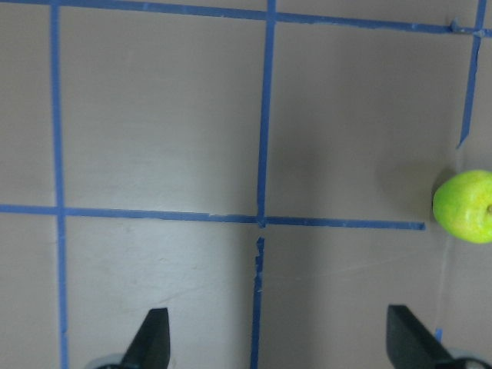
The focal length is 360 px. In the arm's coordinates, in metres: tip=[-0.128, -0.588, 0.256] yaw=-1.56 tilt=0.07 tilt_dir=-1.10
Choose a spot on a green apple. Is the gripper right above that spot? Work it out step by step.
Green apple: at (462, 203)
Going straight down, the gripper lands at: (245, 215)
Error right in the image ≈ 0.233 m
Error up in the image ≈ 0.015 m
Image right, in the arm's axes = (cos(yaw), sin(yaw)) = (cos(-1.56), sin(-1.56)) = (0.011, -1.000)
Image up, in the arm's axes = (-sin(yaw), cos(yaw)) = (1.000, 0.011)
Move = error right · image right + error up · image up = 0.233 · (0.011, -1.000) + 0.015 · (1.000, 0.011) = (0.018, -0.233) m
Goal = tip + move = (-0.128, -0.588) + (0.018, -0.233) = (-0.110, -0.821) m
Length of the move = √(0.018² + (-0.233)²) = 0.234 m
Lined up (within 0.02 m)? 0.234 ≥ 0.02, so no
